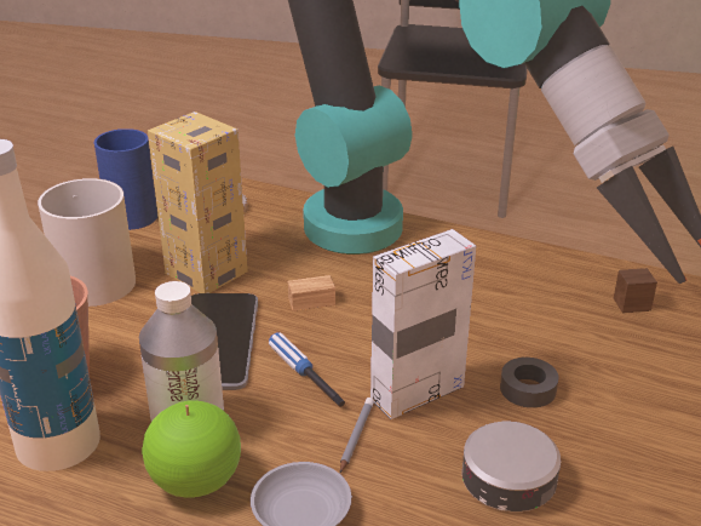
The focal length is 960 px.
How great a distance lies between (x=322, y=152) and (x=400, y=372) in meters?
0.334

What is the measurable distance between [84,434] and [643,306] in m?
0.612

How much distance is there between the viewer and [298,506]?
82.3 cm

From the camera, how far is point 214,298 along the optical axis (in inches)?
42.43

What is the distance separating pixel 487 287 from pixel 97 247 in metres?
0.441

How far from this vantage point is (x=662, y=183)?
88.4cm

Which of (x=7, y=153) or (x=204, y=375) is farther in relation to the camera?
(x=204, y=375)

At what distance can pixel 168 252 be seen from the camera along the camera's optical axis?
110.9 cm

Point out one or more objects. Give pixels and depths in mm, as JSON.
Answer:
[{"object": "mug", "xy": [128, 172], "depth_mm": 1178}, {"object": "bottle", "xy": [30, 324], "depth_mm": 779}, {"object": "can", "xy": [511, 467], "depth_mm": 819}]

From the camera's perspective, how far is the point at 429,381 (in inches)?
36.42

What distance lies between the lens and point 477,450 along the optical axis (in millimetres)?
836

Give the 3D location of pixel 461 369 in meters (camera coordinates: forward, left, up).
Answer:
(0.945, -0.110, -0.105)

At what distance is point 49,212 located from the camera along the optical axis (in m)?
1.076

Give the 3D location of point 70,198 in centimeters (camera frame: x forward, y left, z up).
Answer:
(109.6, 31.7, 7.3)

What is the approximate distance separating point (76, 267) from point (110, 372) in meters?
0.139

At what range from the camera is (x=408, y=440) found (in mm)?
897
